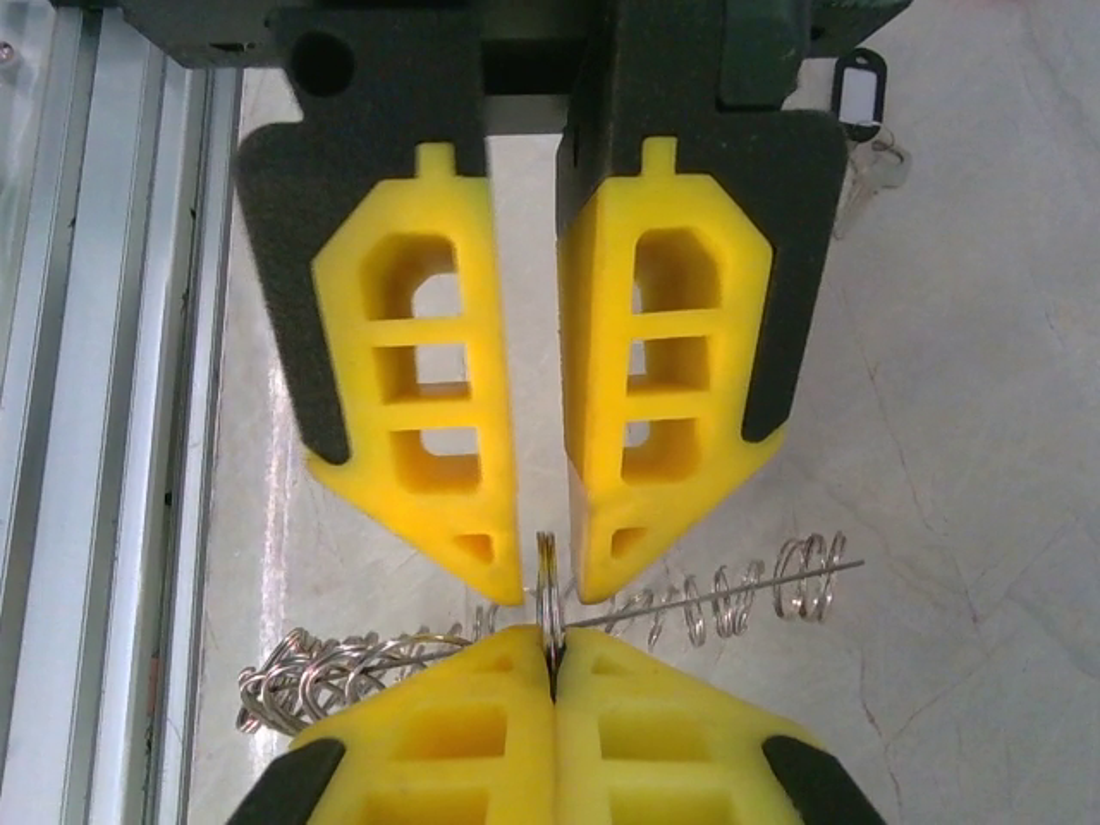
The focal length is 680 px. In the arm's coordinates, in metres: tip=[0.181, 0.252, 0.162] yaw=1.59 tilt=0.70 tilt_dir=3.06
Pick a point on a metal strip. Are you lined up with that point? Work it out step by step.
Metal strip: pixel (52, 739)
Spot straight below the gripper: (515, 616)
Offset right in the image ~ -0.156 m
Offset up in the image ~ -0.038 m
Image right, in the arm's axes = (cos(yaw), sin(yaw)) = (cos(1.59), sin(1.59)) = (-0.019, 1.000)
Image up, in the arm's axes = (-sin(yaw), cos(yaw)) = (-1.000, -0.019)
Move = offset right * image right + offset up * image up = -0.156 * (-0.019, 1.000) + (-0.038) * (-1.000, -0.019) = (0.041, -0.155) m
Target = tip + move = (0.181, 0.252) + (0.041, -0.155) = (0.222, 0.097) m
Length of the move = sqrt(0.041**2 + (-0.155)**2) = 0.160 m
Lined up (within 0.02 m)? 0.160 >= 0.02, so no
